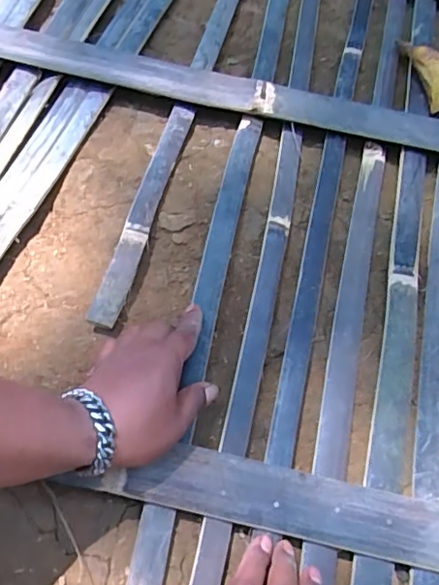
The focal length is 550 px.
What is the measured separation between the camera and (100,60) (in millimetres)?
611

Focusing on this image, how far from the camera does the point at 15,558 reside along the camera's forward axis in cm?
39.6

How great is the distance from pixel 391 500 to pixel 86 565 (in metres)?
0.23

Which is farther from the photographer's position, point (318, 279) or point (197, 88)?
point (197, 88)

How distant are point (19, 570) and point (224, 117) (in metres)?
0.47

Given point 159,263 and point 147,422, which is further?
point 159,263

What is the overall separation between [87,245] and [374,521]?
1.171ft

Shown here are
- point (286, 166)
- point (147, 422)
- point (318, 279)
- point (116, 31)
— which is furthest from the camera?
point (116, 31)

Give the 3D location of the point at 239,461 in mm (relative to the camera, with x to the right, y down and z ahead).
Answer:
(16, 131, 422)

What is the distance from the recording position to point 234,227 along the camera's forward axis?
1.781ft

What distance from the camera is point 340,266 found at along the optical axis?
0.54 metres

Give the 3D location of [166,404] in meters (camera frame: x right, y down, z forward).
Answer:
(-0.038, 0.080, 0.388)

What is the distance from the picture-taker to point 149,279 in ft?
1.75

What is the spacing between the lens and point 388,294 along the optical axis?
1.679ft

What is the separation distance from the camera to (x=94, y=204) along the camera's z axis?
0.56 metres

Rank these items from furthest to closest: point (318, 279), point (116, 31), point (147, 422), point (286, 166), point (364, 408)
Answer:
point (116, 31) → point (286, 166) → point (318, 279) → point (364, 408) → point (147, 422)

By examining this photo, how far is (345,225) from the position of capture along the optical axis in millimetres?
562

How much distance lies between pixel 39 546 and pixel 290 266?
324 millimetres

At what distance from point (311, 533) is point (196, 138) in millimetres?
414

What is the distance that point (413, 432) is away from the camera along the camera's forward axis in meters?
0.45

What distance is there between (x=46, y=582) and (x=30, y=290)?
0.26m

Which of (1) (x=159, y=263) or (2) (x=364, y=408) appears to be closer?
(2) (x=364, y=408)

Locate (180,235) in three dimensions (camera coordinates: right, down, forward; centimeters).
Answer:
(-3.9, -5.6, 55.1)
